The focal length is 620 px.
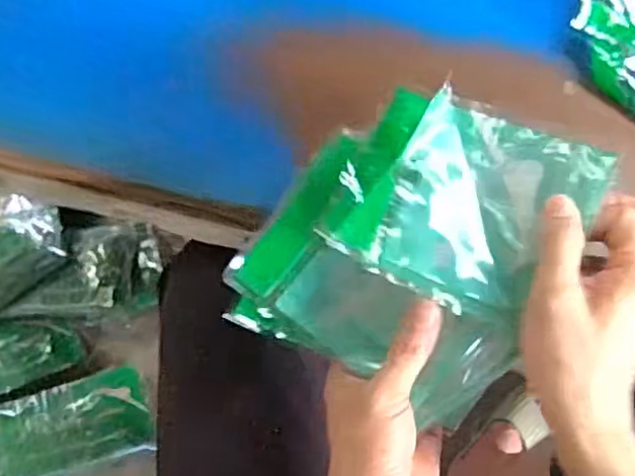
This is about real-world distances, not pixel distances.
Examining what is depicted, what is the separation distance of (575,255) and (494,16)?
26.1 cm

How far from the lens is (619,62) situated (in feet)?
1.471

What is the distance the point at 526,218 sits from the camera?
13.43 inches

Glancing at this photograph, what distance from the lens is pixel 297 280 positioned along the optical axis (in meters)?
0.370

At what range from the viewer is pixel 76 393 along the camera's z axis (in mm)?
1065

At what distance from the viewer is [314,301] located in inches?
14.54

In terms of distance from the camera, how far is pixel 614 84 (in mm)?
448

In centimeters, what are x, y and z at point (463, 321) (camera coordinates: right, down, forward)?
(8.4, 4.8, 34.2)

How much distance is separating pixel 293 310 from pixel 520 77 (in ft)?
0.873

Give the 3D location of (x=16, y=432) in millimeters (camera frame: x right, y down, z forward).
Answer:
(-474, 322, 1065)

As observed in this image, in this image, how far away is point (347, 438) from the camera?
0.332 metres

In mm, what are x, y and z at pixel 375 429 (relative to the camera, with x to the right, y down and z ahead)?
(32, 103, 321)

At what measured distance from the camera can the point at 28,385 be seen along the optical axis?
1120 mm

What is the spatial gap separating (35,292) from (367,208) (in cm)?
88.6

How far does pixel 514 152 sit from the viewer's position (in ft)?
1.143
